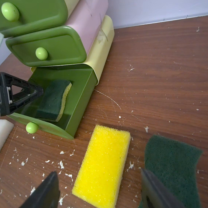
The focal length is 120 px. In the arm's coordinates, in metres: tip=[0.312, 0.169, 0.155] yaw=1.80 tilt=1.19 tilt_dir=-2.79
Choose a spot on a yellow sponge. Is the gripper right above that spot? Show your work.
Yellow sponge: pixel (104, 167)
Where the gripper would land: (121, 200)
Offset right in the image: about -0.019 m
Offset up in the image: about 0.040 m
Image right, in the arm's axes = (cos(yaw), sin(yaw)) = (cos(1.80), sin(1.80)) = (-0.227, 0.974)
Image up, in the arm's axes = (-sin(yaw), cos(yaw)) = (-0.974, -0.227)
Move = offset right * image right + offset up * image up = -0.019 * (-0.227, 0.974) + 0.040 * (-0.974, -0.227) = (-0.035, -0.028) m
Goal = tip + move = (0.312, 0.169) + (-0.035, -0.028) = (0.277, 0.141) m
Distance to move = sqrt((-0.035)^2 + (-0.028)^2) = 0.045 m
Lined up (within 0.02 m)? 0.045 >= 0.02, so no
